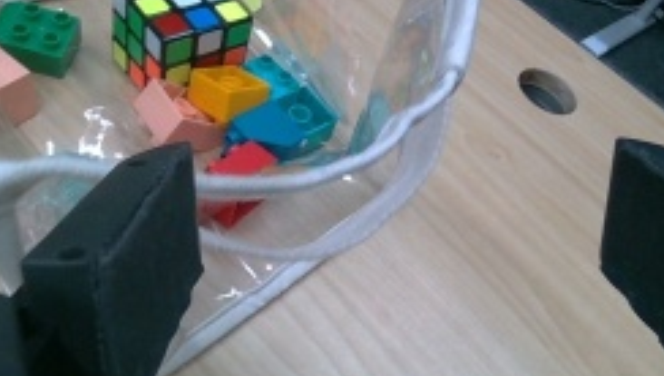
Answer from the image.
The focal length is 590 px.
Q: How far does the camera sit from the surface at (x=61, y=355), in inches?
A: I'd estimate 2.6 inches.
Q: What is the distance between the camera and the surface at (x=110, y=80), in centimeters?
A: I'd say 34.3 centimeters.
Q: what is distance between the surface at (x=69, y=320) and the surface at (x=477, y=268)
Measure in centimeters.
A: About 29.2 centimeters apart.
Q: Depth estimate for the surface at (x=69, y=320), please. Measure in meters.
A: It's 0.065 meters away.
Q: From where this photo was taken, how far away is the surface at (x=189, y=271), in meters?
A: About 0.091 meters.
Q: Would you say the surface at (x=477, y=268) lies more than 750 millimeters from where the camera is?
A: no
